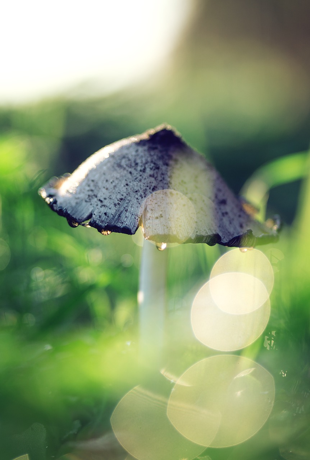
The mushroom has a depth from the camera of 3.2 inches.
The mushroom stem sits 3.9 inches from the camera.
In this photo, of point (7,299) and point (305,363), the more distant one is point (7,299).
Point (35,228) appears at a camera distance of 5.0 inches.
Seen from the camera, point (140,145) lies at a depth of 3.6 inches.
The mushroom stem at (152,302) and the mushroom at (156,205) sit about 1.0 inches from each other.
